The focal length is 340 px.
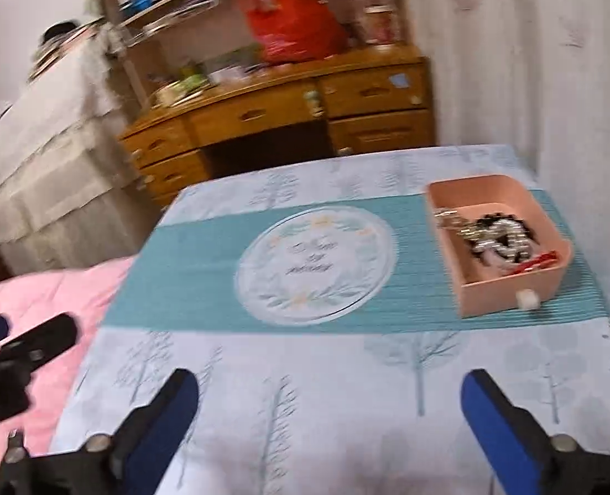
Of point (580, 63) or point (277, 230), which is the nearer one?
point (580, 63)

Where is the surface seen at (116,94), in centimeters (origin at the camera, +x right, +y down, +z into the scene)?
(-85.6, -70.3, 124.7)

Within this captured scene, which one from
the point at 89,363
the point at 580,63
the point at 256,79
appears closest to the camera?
the point at 580,63

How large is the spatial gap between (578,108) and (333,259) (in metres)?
0.349

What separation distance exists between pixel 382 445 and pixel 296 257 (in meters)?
0.258

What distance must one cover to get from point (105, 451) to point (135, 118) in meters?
1.653

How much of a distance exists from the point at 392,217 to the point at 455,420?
27.9 centimetres

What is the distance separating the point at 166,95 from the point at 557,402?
147.6 centimetres

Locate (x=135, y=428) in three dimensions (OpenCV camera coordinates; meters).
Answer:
(-0.048, 0.048, 0.075)

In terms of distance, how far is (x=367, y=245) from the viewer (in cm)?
41.8

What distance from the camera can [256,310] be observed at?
38.7cm

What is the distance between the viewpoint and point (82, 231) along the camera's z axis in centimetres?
145.7

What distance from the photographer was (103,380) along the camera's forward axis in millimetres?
369

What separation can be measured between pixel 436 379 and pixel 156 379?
0.306m

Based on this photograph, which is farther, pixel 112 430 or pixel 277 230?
pixel 277 230

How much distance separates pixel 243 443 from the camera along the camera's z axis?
10.58 inches

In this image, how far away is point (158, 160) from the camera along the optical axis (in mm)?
1280

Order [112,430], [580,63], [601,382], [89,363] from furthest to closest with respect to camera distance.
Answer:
1. [89,363]
2. [112,430]
3. [580,63]
4. [601,382]

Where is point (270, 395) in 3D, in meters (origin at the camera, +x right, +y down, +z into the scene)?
(-0.035, 0.140, 0.301)

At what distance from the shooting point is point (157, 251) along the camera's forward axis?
0.553m

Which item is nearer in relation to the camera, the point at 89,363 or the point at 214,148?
the point at 89,363

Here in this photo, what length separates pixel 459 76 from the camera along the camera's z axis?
63.3 centimetres

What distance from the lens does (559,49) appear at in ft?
0.810
